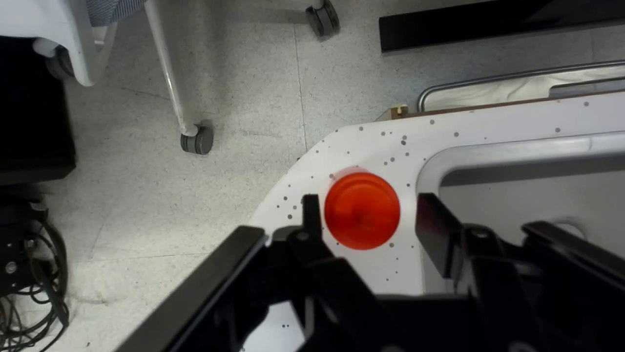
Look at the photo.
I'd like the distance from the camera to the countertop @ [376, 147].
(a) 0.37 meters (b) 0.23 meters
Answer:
b
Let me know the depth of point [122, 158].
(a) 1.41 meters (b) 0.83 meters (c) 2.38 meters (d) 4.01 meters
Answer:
b
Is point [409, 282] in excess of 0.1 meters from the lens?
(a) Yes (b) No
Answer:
a
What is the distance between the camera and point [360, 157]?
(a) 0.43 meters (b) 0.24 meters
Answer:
b
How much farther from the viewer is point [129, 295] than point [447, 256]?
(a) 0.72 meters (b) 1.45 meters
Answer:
a
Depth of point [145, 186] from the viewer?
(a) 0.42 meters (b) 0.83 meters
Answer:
b
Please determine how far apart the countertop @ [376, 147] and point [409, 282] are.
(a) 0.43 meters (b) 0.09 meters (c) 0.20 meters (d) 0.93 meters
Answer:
b
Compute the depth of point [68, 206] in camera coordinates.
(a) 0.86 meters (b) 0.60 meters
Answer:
a
